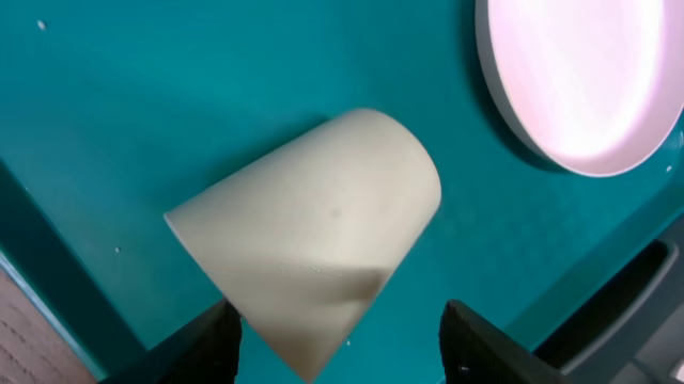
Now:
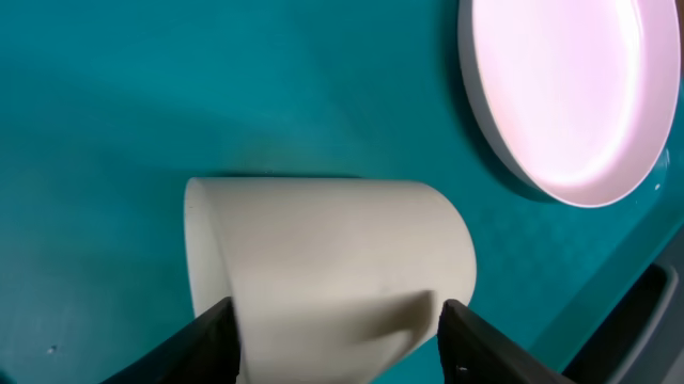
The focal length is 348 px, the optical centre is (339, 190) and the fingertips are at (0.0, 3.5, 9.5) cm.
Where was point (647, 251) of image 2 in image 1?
[651, 226]
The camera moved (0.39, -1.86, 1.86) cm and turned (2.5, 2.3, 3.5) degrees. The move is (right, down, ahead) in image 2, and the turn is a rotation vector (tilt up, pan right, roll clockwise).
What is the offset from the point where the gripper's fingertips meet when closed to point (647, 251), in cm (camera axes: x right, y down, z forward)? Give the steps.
Match in image 1: (651, 226)
Lens distortion: small
With the camera's turn undone = (651, 226) rotated by (-2.5, -2.3, -3.5) degrees = (630, 222)
Parallax in y = 222 - 251 = -29 px
Pixels from centre = 222 - 190 = 32 px
Depth = (focal length * move down - pixels from centre * move ahead) / parallax = (348 * (-1.86) - 32 * 1.86) / (-29) = (-647.28 - 59.52) / (-29) = -706.8 / (-29) = 24.4 cm
Right of the camera ≈ 21.9 cm
Down from the camera ≈ 4.3 cm
Offset = (right, down, depth) - fingertips = (21.9, 4.3, 24.4) - (0.0, 3.5, 9.5) = (21.9, 0.8, 14.9) cm
Is that point where the fingertips would close? no
